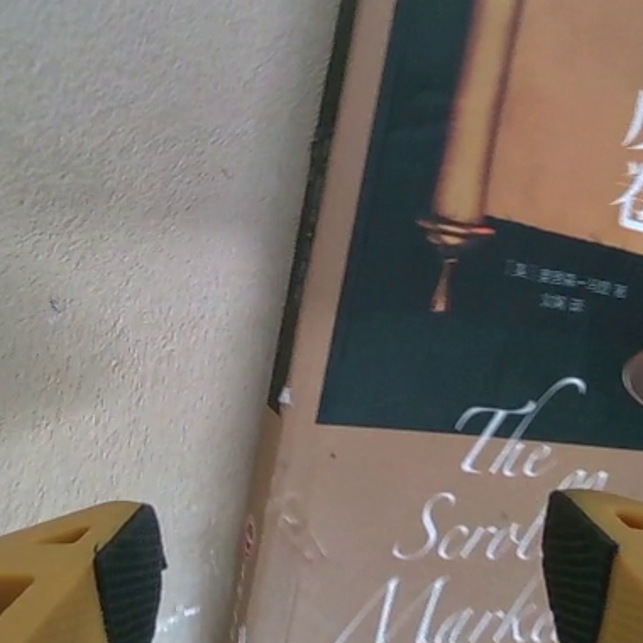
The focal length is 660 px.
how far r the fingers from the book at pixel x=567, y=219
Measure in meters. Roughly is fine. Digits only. 0.08
